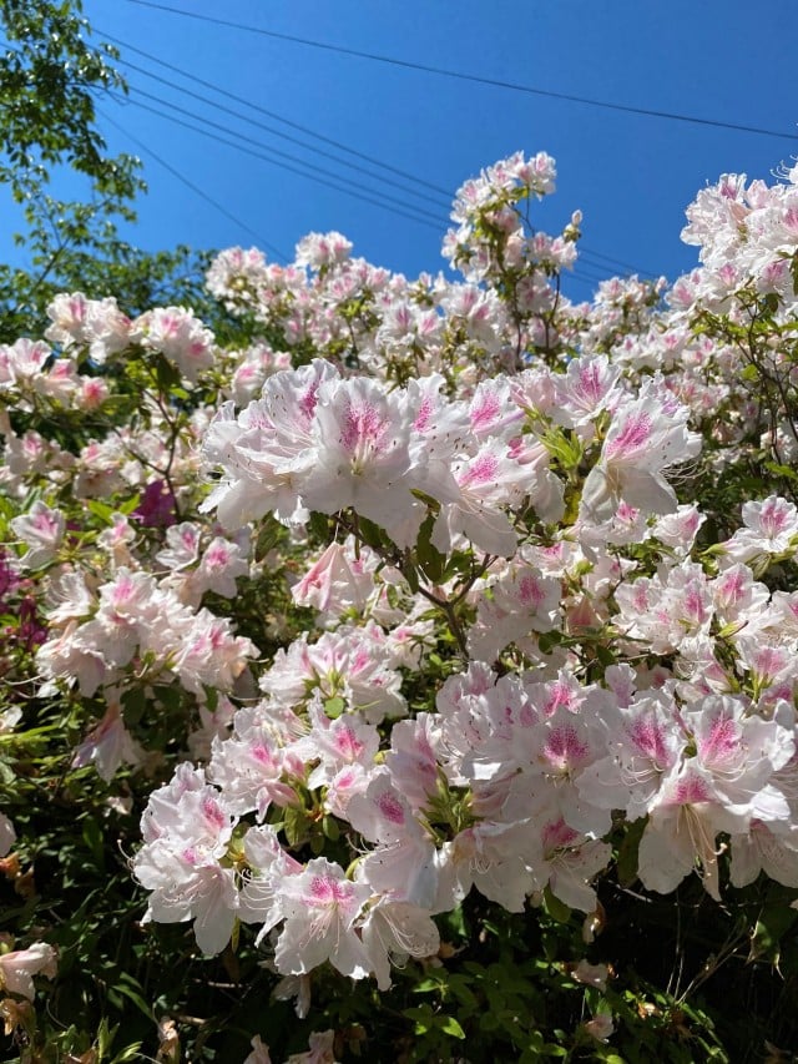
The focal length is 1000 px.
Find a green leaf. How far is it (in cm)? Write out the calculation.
Position in the image: (630, 852)
Endpoints: (622, 886), (641, 817)
Span in the image = sqrt((641 - 622)**2 + (886 - 817)**2) = 72 px
Physical span ~ 3.6 cm
Distance = focal length * physical span / span in the image = 1000 * 3.6 / 72 = 50.0 cm
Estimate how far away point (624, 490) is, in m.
0.539
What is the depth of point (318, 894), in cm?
50.7
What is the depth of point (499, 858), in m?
0.500
